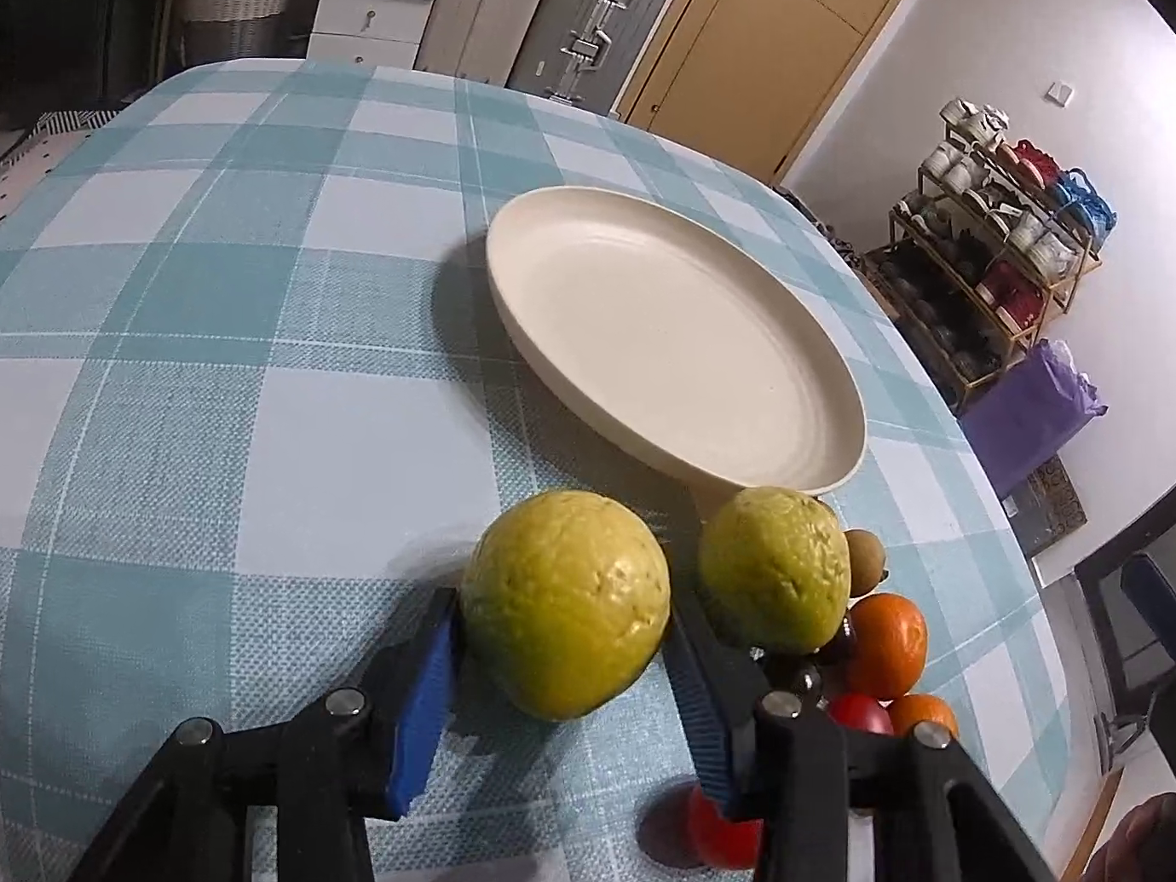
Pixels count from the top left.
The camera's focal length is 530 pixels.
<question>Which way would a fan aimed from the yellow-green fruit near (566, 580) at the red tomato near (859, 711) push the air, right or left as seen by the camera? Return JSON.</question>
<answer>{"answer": "right"}</answer>
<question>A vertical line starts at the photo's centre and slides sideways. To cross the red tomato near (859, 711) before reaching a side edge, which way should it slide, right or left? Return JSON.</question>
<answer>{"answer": "right"}</answer>
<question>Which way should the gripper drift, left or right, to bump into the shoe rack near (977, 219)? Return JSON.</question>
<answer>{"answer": "right"}</answer>
